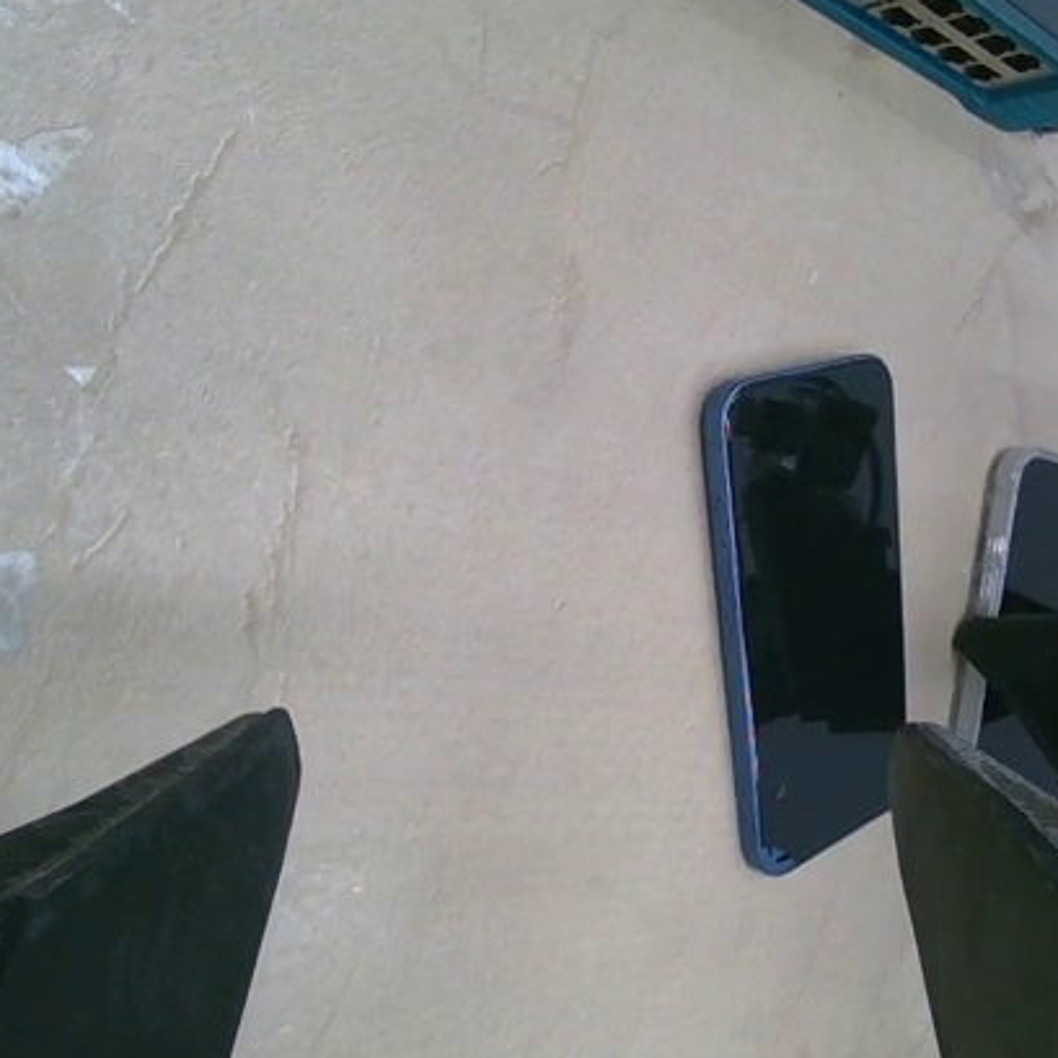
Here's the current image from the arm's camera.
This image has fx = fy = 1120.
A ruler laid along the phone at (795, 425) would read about 14.6 cm.
